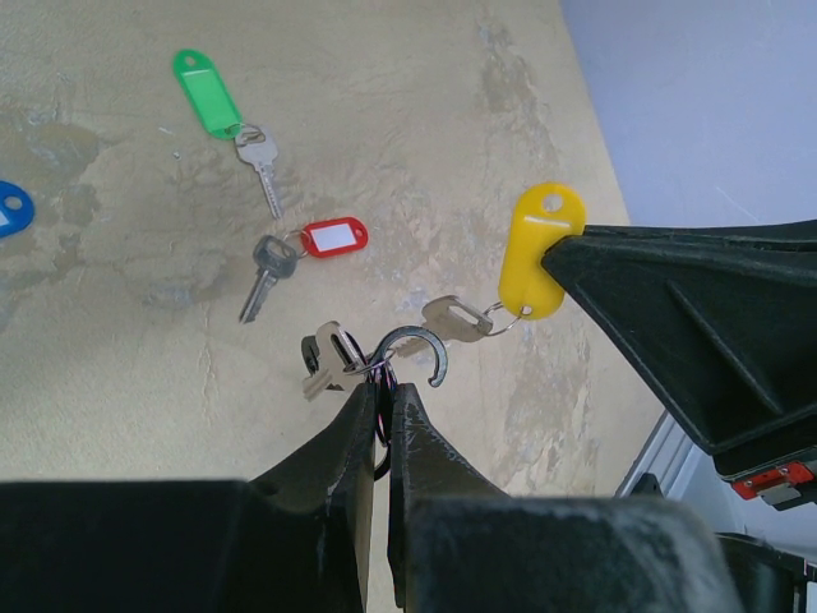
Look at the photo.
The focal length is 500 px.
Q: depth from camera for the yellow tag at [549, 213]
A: 5.9 in.
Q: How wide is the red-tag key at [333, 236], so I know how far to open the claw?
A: 0.8 in.
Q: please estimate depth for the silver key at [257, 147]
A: 11.0 in.
